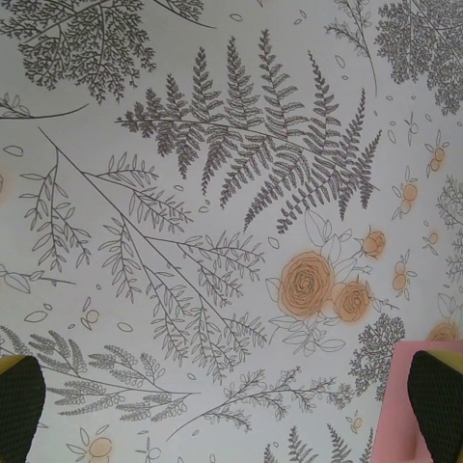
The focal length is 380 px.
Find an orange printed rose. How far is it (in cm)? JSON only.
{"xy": [307, 279], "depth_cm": 22.3}
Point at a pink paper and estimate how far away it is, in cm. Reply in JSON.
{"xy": [399, 441], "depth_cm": 28.2}
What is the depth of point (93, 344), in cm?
17.5
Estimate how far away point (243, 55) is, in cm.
18.7
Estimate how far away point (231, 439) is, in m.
0.216
